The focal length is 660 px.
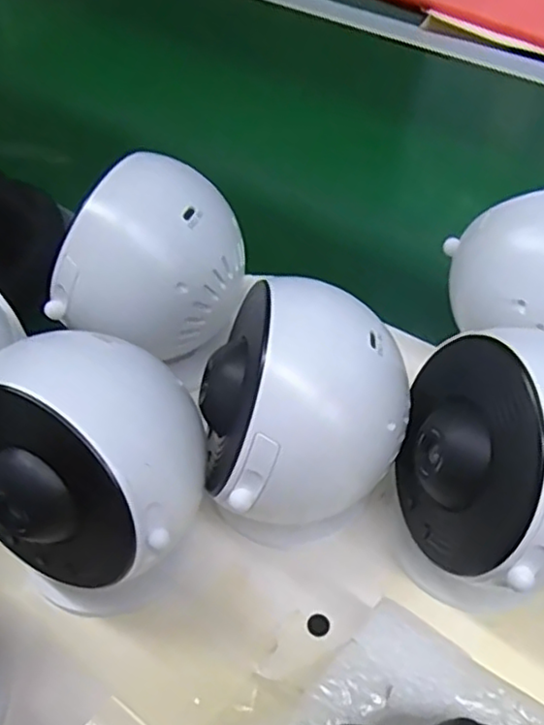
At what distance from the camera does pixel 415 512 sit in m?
0.29

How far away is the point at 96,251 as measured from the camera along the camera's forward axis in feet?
1.08

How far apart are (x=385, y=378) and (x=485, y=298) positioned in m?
0.10

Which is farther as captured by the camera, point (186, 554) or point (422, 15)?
point (422, 15)

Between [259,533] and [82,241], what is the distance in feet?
0.55

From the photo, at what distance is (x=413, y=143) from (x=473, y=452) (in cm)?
117.5

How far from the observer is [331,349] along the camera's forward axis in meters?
0.26

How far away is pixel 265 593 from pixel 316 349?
13.0 centimetres

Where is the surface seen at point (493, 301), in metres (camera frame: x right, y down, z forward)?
(0.111, -0.030, 0.330)

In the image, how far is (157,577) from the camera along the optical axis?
328mm

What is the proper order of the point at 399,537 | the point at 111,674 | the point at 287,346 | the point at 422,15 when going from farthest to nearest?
the point at 422,15 → the point at 399,537 → the point at 111,674 → the point at 287,346

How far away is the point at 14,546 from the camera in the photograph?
0.29 metres

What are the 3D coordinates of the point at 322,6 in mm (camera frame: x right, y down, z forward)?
(57, -394, 764)

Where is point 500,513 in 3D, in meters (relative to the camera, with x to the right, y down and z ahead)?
(0.086, 0.057, 0.242)

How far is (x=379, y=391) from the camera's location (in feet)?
0.88

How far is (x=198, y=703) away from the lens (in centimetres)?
28.1

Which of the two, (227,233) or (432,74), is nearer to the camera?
(227,233)

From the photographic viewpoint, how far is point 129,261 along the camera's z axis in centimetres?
33.3

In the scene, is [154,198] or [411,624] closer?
[411,624]

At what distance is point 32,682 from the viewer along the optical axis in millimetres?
293

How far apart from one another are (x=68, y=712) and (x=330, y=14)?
736 mm

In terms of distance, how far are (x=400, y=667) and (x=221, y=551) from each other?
0.11m

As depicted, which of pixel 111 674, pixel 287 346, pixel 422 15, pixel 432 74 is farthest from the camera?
pixel 432 74
